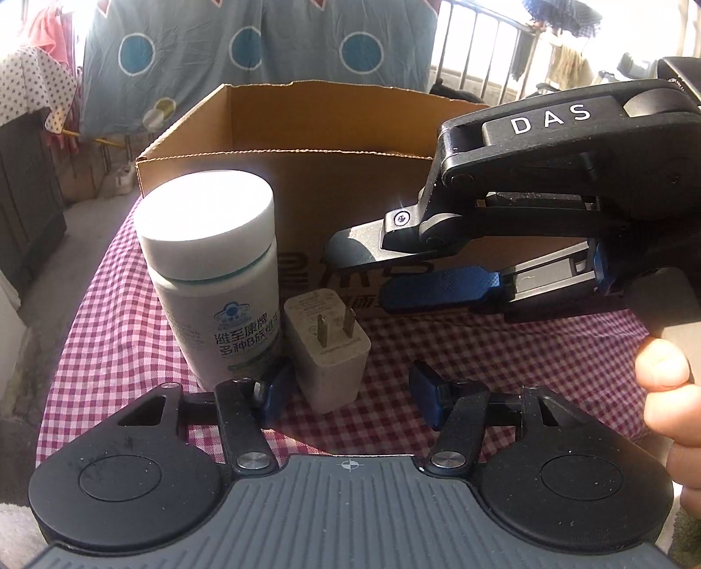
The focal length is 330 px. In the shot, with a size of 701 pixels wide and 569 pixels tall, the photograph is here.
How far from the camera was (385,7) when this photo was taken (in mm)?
1030

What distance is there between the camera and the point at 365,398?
0.158 m

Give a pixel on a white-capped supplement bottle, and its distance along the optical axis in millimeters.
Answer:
(215, 280), 98 millimeters

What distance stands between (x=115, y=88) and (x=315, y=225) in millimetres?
1592

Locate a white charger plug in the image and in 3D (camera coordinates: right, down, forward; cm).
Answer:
(329,350), at (-0.9, 2.4, 12.7)

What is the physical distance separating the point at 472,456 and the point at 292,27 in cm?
151.7

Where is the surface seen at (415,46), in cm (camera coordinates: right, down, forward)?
(28.6, -109.6, 117.5)

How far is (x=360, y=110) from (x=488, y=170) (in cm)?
27.0

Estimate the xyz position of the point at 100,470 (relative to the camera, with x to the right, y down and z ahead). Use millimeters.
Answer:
(-52, 38, 45)

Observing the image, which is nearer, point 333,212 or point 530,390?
point 530,390

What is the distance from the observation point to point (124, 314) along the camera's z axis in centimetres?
17.6

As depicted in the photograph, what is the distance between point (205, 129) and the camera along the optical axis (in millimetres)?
196

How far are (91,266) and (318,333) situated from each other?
3.447 ft

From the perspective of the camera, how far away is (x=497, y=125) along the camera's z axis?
0.209 ft

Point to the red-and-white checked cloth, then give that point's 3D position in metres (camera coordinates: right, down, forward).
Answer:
(110, 328), at (-0.155, 0.026, 0.168)

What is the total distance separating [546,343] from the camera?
0.199m

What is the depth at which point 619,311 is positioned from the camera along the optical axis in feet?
0.781

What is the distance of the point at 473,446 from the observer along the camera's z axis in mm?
66

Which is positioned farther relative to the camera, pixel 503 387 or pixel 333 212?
pixel 503 387

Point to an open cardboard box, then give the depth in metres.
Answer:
(307,184), 0.129 metres

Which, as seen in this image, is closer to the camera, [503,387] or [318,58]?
[503,387]
